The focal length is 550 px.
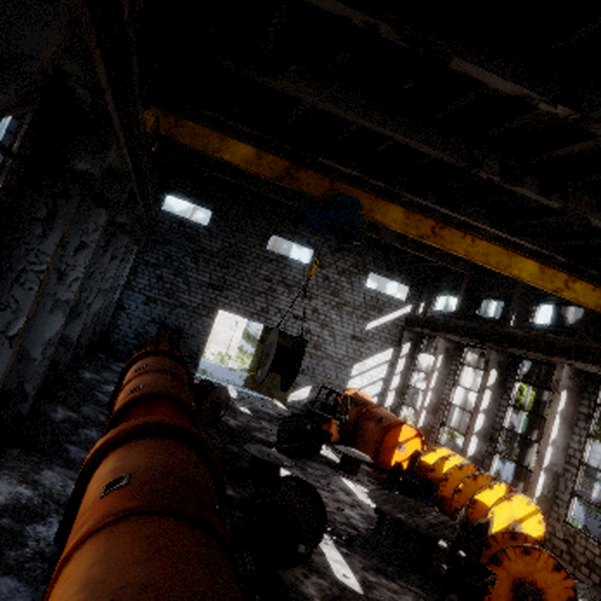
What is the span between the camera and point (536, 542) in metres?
13.6

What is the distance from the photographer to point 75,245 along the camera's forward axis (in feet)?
40.7

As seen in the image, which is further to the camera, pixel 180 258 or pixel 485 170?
pixel 180 258

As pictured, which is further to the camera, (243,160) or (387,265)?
(387,265)

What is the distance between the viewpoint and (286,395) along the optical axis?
3300 cm

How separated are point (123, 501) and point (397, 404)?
2833 centimetres

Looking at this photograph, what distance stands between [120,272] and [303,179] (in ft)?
44.6

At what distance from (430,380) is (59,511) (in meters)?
22.3

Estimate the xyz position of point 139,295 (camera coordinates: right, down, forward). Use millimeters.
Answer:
(-8908, -362, 30305)

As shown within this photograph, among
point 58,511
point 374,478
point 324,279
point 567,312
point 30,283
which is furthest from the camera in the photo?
point 324,279

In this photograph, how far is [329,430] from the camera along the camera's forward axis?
2543 cm

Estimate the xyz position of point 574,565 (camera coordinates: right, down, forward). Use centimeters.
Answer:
(873, 836, 1959)

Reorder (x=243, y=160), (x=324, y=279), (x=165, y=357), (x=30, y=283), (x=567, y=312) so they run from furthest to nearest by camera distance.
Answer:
(x=324, y=279), (x=567, y=312), (x=165, y=357), (x=243, y=160), (x=30, y=283)

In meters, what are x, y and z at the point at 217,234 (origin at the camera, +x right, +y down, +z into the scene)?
(-4.77, -3.82, 31.18)

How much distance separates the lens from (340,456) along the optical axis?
80.3 ft

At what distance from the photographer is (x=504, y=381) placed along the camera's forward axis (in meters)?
25.4

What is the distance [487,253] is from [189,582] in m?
13.6

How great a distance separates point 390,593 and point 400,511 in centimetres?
491

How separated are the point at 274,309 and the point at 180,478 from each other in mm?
24533

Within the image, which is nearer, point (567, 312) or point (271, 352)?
point (271, 352)

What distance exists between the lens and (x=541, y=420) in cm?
2461

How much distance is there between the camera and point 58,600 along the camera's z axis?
5488mm

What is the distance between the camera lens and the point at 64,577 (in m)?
5.87
